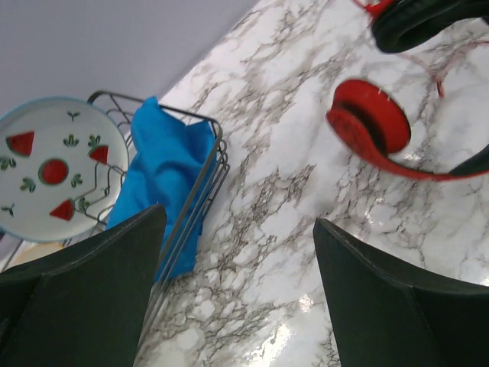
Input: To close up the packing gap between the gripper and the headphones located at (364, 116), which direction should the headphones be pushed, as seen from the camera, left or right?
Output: left
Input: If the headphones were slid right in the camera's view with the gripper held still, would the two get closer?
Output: no
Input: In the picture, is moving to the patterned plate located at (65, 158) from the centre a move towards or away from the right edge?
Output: away from
